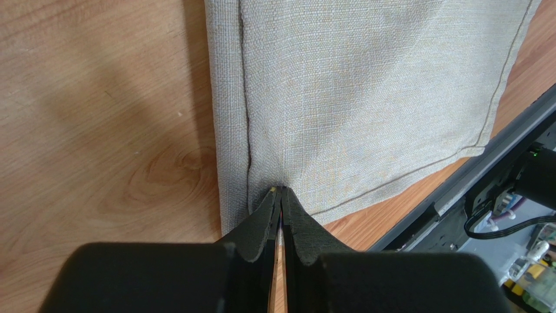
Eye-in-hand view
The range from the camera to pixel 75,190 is 0.102 metres.
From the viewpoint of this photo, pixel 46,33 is 0.080 metres away.
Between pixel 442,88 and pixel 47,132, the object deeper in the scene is pixel 442,88.
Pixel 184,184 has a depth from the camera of 0.124 metres.
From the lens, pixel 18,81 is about 0.082 metres away.
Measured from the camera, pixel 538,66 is 0.274 metres away.
